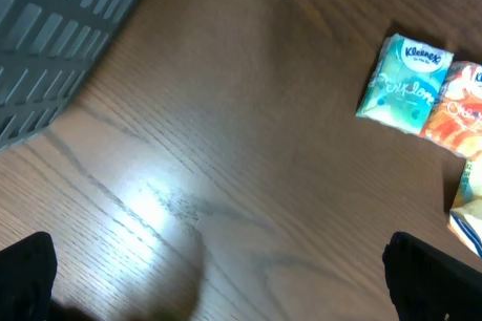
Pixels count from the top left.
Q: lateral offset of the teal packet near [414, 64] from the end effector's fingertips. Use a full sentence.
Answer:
The left-right offset of the teal packet near [414, 64] with respect to the end effector is 0.165 m to the right.
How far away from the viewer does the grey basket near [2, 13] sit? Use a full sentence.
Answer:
The grey basket has a depth from the camera of 0.152 m.
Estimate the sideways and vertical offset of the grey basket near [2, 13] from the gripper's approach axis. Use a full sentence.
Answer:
In the gripper's own frame, pointing the fingers straight at the grey basket near [2, 13] calls for a shift of 0.095 m to the left and 0.054 m up.
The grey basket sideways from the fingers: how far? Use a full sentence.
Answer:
The sideways correction needed to align the end effector with the grey basket is 0.095 m to the left.
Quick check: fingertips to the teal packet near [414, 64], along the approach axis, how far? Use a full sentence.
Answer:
Projected onto the approach axis, the distance from the fingertips to the teal packet near [414, 64] comes to 0.208 m.
